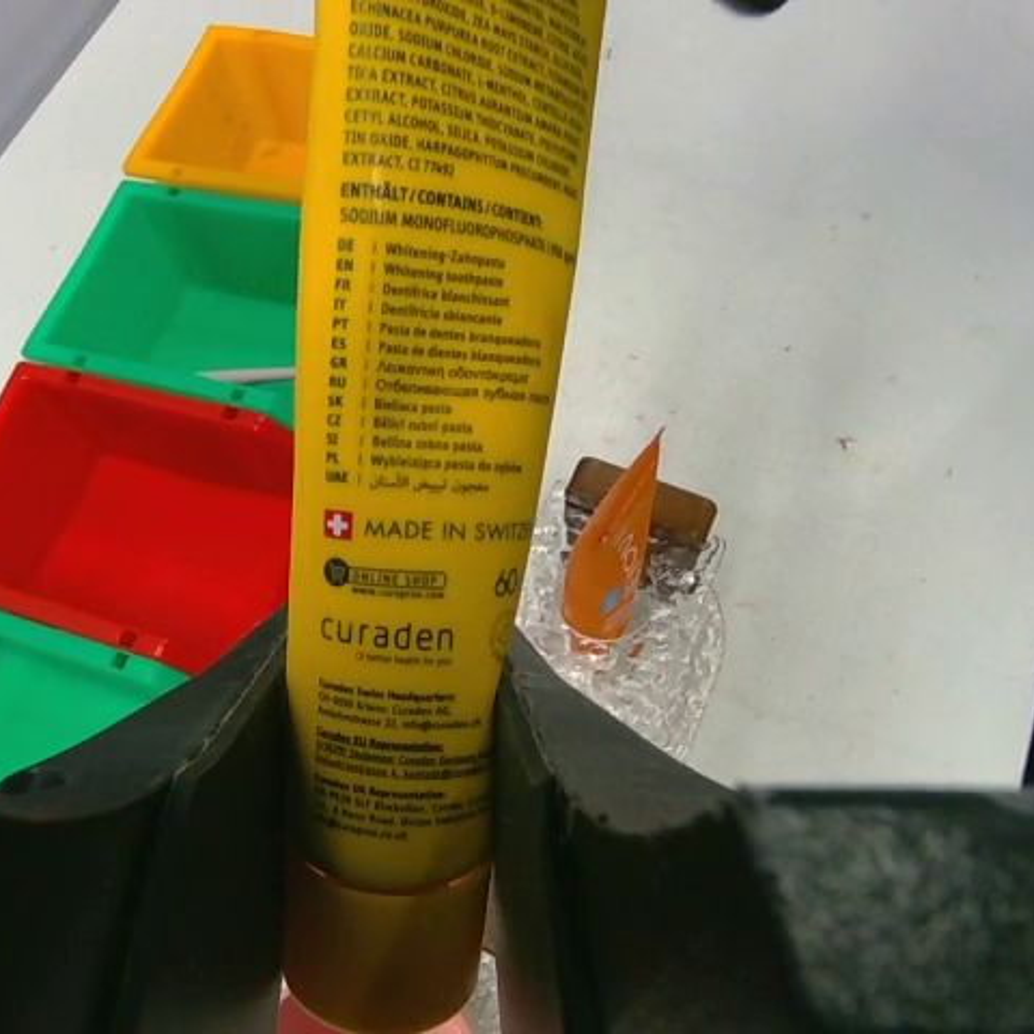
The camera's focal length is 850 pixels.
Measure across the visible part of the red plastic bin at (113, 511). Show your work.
True size ≈ 11.7 cm
Opposite edges: (77, 632), (158, 393)
Apparent size = sqrt((158 - 77)^2 + (632 - 393)^2) = 252 px
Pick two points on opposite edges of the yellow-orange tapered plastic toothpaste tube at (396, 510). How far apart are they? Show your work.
True size ≈ 2.9 cm
Opposite edges: (297, 503), (533, 520)
Apparent size = sqrt((533 - 297)^2 + (520 - 503)^2) = 237 px
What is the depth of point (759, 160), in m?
0.506
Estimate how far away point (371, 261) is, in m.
0.092
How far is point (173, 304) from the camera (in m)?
0.517
